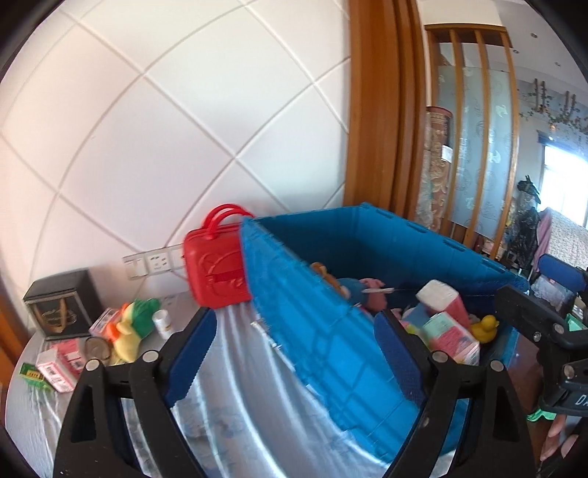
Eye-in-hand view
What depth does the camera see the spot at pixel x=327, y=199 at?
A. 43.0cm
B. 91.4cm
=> B.
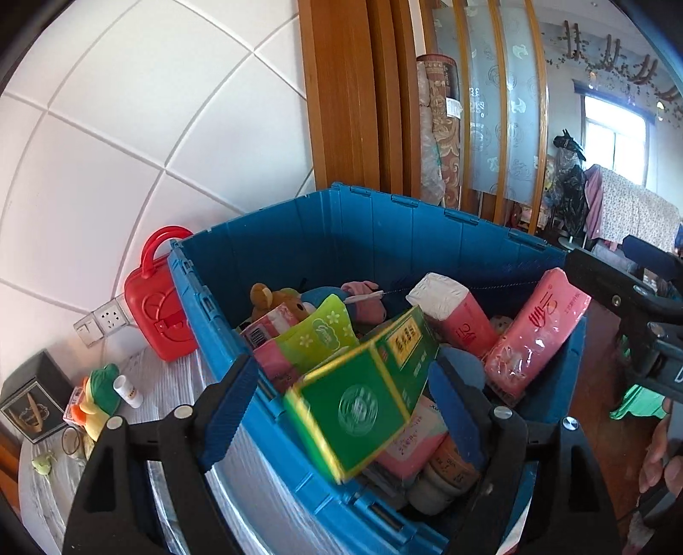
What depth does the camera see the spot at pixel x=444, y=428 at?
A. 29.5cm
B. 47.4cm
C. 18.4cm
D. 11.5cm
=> C.
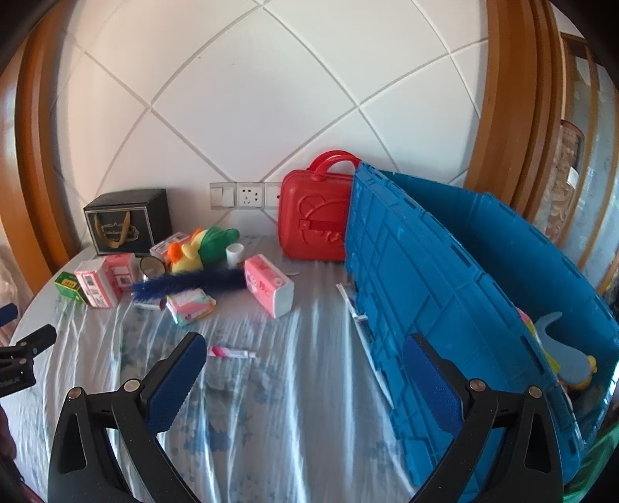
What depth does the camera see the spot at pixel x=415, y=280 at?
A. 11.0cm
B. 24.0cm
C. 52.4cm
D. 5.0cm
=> B.
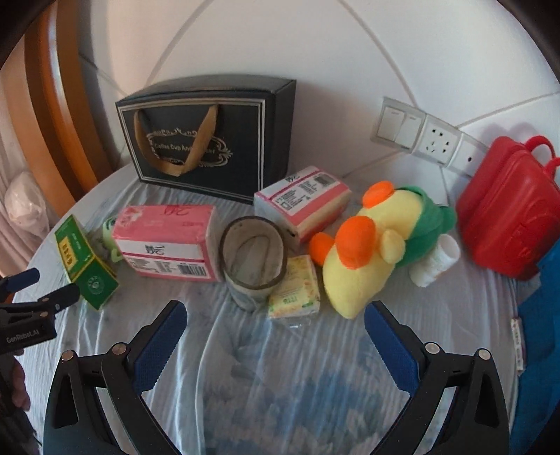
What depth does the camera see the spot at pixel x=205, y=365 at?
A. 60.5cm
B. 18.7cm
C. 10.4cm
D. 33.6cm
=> B.
